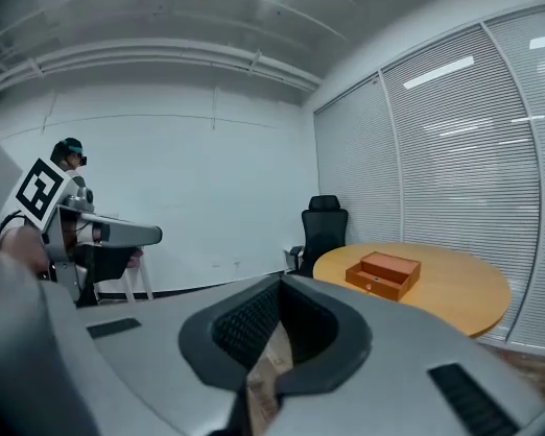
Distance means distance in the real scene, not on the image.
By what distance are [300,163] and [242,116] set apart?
1.074m

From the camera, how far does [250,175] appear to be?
6.589 feet

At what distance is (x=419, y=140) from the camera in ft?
2.863

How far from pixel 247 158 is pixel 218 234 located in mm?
1047

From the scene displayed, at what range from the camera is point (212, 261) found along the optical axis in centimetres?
192.6

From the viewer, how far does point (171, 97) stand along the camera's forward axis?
59.39 inches

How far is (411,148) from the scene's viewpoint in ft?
3.111

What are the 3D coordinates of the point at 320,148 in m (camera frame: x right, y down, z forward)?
(0.660, -0.968, 2.003)

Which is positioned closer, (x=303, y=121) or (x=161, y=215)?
(x=161, y=215)

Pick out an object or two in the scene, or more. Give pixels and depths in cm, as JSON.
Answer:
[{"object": "box", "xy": [382, 275], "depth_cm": 58.9}]

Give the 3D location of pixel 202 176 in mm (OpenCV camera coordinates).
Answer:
(-858, -483, 1791)

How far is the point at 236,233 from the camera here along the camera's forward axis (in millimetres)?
2013

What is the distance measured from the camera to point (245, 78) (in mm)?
1831

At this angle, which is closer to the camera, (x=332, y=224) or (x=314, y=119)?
(x=332, y=224)

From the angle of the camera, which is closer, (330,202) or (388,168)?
(388,168)

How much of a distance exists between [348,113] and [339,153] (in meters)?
0.504

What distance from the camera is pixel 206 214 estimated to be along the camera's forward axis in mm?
1853

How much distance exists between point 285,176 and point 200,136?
1.253 metres
